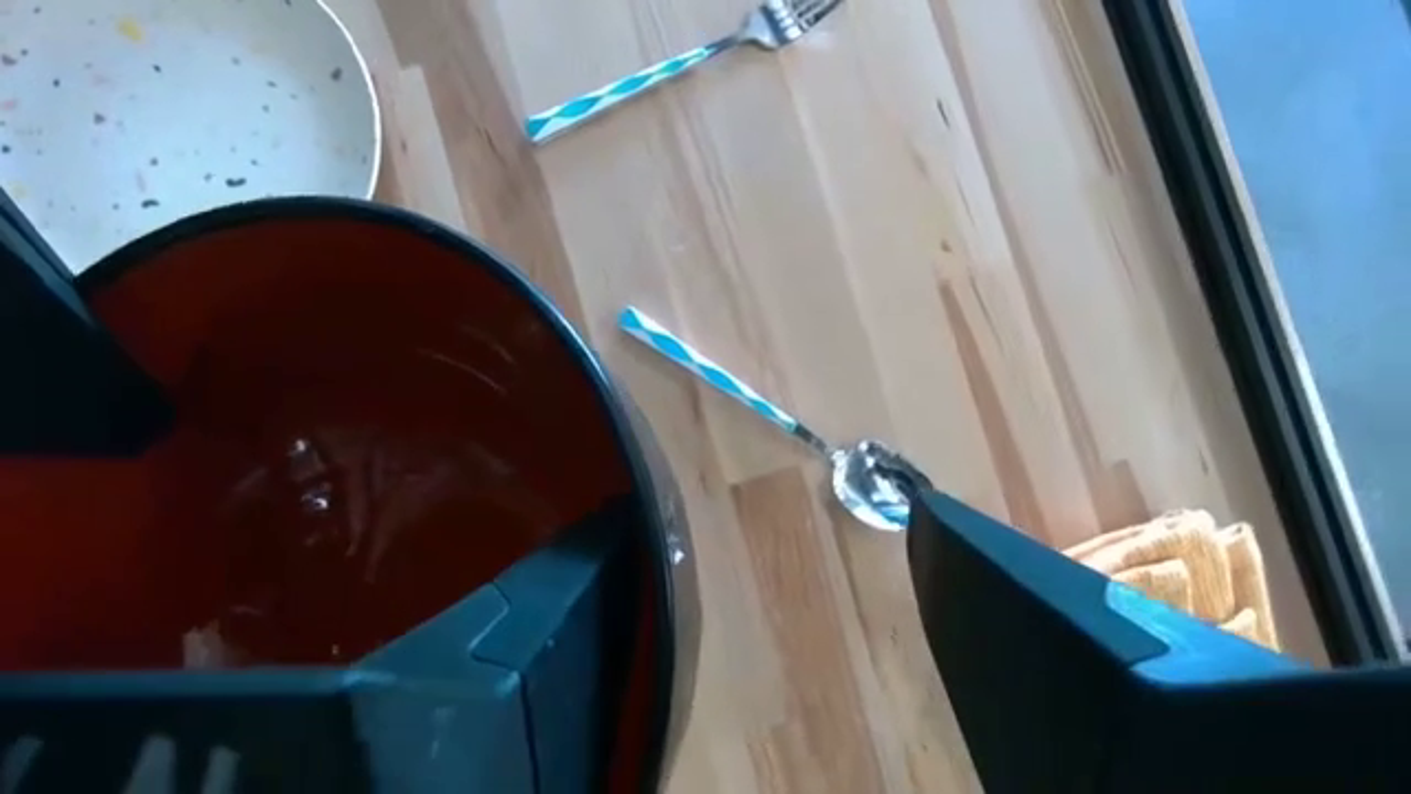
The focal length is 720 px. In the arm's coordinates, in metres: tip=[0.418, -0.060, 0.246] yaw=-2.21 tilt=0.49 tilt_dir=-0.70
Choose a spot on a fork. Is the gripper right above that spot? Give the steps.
Fork: pixel (658, 73)
Spot straight below the gripper: (724, 501)
Error right in the image ~ -0.036 m
Error up in the image ~ 0.221 m
Image right, in the arm's axes = (cos(yaw), sin(yaw)) = (cos(-2.21), sin(-2.21)) = (-0.597, -0.803)
Image up, in the arm's axes = (-sin(yaw), cos(yaw)) = (0.803, -0.597)
Move = error right * image right + error up * image up = -0.036 * (-0.597, -0.803) + 0.221 * (0.803, -0.597) = (0.199, -0.103) m
New position = tip + move = (0.418, -0.060) + (0.199, -0.103) = (0.617, -0.163) m
Length of the move = sqrt(0.199**2 + (-0.103)**2) = 0.224 m
Lined up (within 0.02 m)? 0.224 >= 0.02, so no
